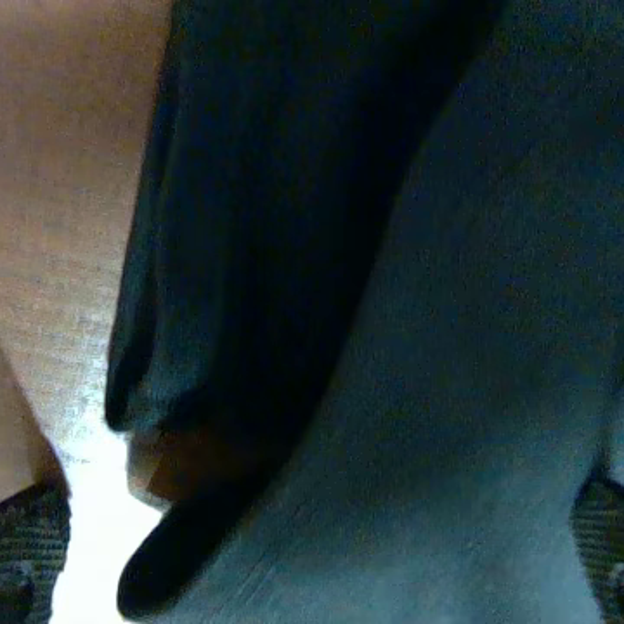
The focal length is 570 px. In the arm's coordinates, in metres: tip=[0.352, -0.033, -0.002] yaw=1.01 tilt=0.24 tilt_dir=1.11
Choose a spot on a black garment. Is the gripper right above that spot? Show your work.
Black garment: at (614, 318)
Where the gripper would land: (313, 499)
Error right in the picture ≈ 0.054 m
Error up in the picture ≈ 0.029 m
Picture right, in the arm's axes = (cos(yaw), sin(yaw)) = (cos(1.01), sin(1.01)) = (0.532, 0.847)
Picture up, in the arm's axes = (-sin(yaw), cos(yaw)) = (-0.847, 0.532)
Move = error right · picture right + error up · picture up = 0.054 · (0.532, 0.847) + 0.029 · (-0.847, 0.532) = (0.004, 0.061) m
Goal = tip + move = (0.352, -0.033) + (0.004, 0.061) = (0.356, 0.028) m
Distance to move = √(0.004² + 0.061²) = 0.061 m
Lined up (within 0.02 m)? 0.061 ≥ 0.02, so no
